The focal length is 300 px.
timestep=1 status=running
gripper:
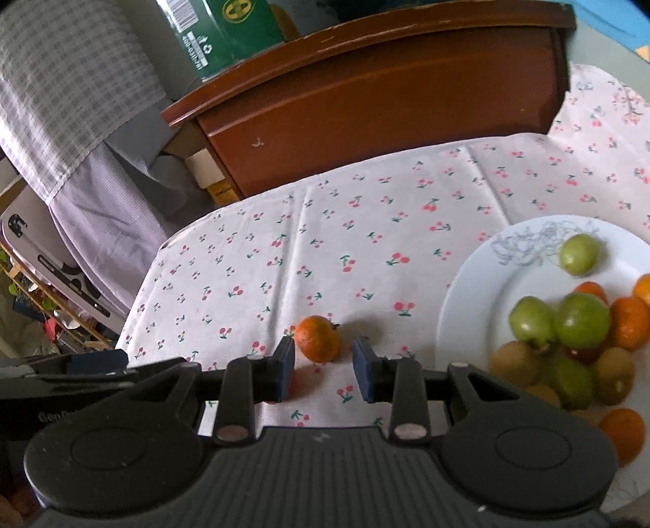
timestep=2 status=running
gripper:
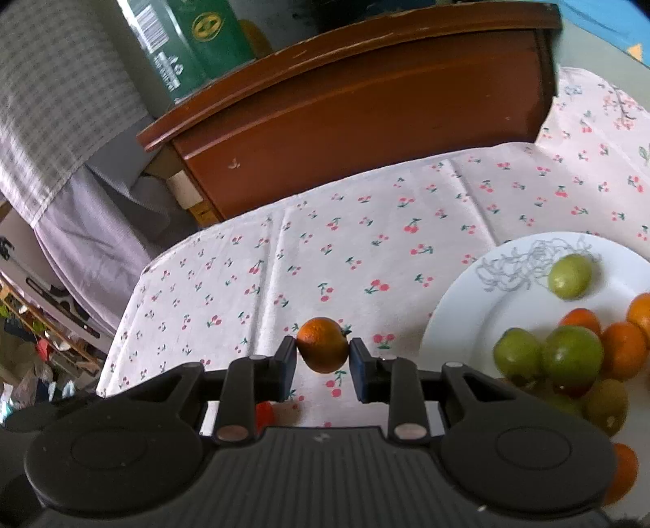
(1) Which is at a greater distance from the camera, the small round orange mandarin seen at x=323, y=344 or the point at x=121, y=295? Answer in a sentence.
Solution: That would be the point at x=121, y=295.
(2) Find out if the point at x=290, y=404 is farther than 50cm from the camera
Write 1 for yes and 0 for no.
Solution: 0
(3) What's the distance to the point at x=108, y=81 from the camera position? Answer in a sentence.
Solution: Its depth is about 41.3cm.
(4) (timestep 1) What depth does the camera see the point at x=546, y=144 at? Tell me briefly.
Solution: About 24.9cm.
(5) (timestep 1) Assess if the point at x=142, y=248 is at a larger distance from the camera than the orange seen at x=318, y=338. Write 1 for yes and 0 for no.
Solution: 1
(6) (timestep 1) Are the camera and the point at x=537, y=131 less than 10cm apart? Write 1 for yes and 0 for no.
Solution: 0
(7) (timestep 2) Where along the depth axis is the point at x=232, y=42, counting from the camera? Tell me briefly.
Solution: 21.8cm or so.
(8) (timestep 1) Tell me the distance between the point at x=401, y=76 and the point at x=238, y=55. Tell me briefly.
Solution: Approximately 17.3cm.
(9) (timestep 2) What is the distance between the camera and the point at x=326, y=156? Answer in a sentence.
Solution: I'd say 32.4cm.
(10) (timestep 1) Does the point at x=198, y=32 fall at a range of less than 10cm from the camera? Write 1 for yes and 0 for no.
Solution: 0
